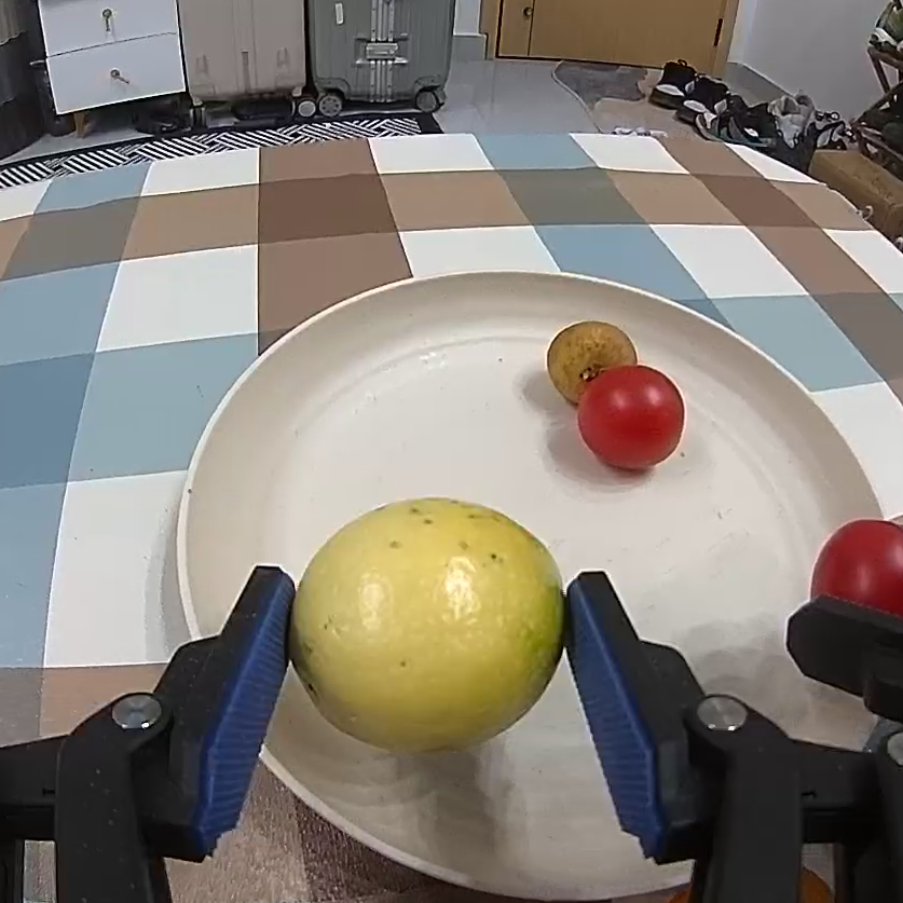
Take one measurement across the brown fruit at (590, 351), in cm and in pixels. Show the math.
Actual span: about 3.3 cm
Edges: (550, 380), (622, 330)
Apparent span = sqrt((622 - 550)^2 + (380 - 330)^2) = 88 px
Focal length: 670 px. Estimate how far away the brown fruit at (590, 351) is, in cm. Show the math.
Distance = focal length * actual span / apparent span = 670 * 3.3 / 88 = 25.1 cm
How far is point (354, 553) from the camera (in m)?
0.111
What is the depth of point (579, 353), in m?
0.236
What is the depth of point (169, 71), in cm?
153.7
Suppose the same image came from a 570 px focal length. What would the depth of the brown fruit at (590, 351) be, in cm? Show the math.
Distance = focal length * actual span / apparent span = 570 * 3.3 / 88 = 21.4 cm
